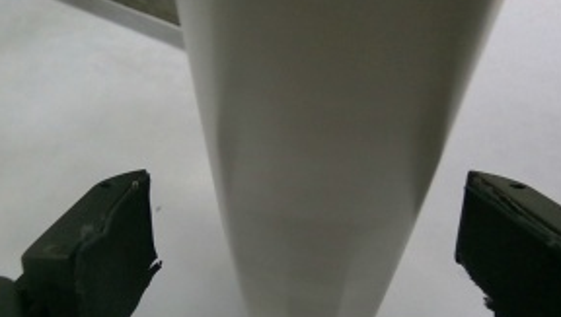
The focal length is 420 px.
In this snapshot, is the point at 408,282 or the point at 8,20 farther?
the point at 8,20

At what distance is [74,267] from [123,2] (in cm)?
34.0

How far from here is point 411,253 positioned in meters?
0.212

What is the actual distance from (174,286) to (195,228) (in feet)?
0.108

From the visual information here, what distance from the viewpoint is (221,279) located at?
207 mm

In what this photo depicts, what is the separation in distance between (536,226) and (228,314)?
0.500 feet

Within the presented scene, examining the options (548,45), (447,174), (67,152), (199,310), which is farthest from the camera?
(548,45)

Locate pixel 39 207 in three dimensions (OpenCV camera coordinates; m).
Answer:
(-0.137, 0.028, 0.236)

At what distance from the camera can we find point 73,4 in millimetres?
365

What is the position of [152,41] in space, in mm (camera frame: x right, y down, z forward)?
(-99, -90, 327)

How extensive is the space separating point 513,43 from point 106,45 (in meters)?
0.302

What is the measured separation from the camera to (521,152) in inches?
9.78

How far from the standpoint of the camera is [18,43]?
334 millimetres

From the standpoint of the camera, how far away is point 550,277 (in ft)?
0.232

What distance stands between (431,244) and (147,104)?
0.647ft

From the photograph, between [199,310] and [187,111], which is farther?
[187,111]

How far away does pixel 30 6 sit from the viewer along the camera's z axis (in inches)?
14.44

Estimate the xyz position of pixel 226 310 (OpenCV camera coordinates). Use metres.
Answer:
(-0.025, 0.072, 0.197)

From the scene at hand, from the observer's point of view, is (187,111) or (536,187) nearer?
(536,187)

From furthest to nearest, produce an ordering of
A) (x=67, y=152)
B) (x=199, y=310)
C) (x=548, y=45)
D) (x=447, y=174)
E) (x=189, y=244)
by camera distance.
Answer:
(x=548, y=45)
(x=67, y=152)
(x=447, y=174)
(x=189, y=244)
(x=199, y=310)

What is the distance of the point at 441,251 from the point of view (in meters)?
0.212

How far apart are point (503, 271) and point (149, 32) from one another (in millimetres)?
317

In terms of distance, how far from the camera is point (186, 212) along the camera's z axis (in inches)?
9.08
